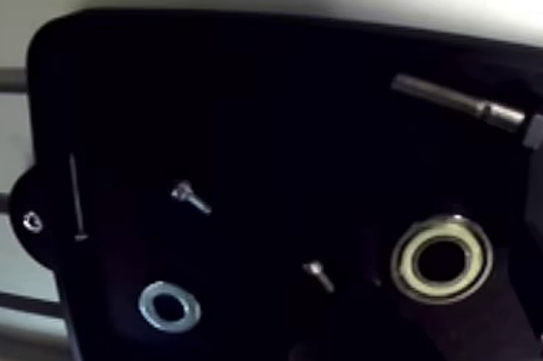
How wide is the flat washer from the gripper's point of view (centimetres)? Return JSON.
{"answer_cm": 2.3}
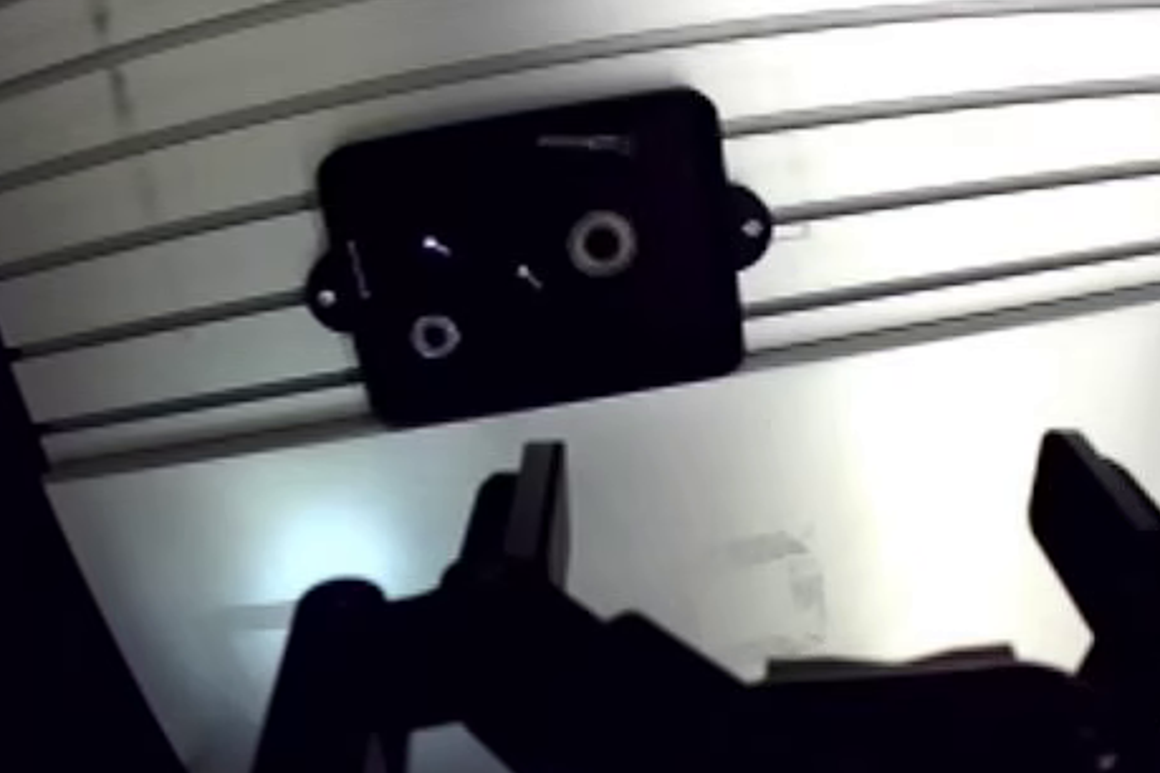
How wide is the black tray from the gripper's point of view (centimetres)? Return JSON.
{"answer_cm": 15.3}
